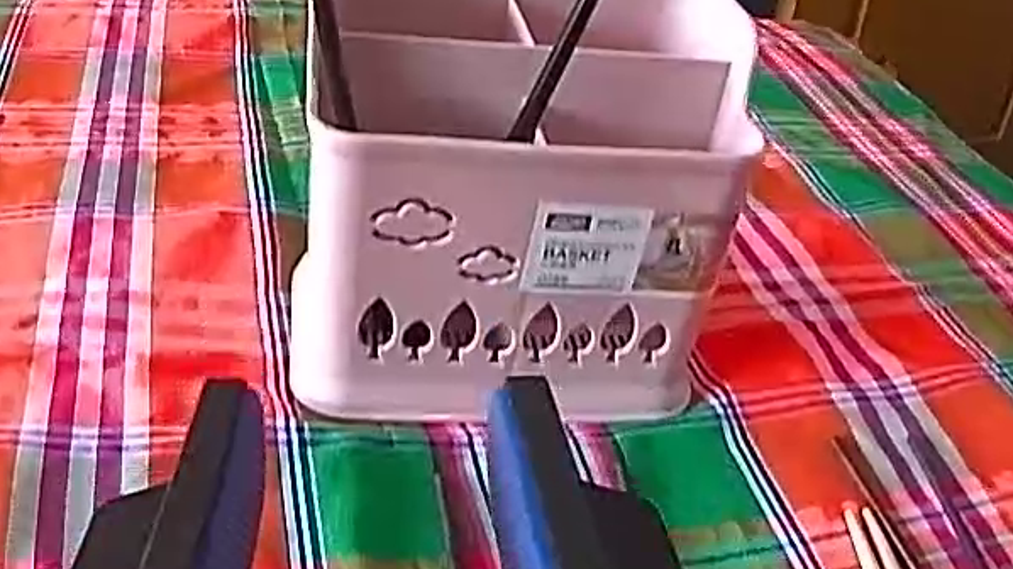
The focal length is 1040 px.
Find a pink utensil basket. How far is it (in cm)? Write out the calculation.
Pixel: (466, 256)
Edges: (311, 174), (741, 209)
Apparent size = √((741 - 311)² + (209 - 174)²) = 431 px
True size ≈ 13.8 cm
Depth = focal length · true size / apparent size = 1040 · 13.8 / 431 = 33.3 cm
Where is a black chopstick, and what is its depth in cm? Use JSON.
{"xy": [532, 110], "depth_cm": 33.2}
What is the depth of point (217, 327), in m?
0.381
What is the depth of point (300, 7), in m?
0.654
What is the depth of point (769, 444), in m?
0.350
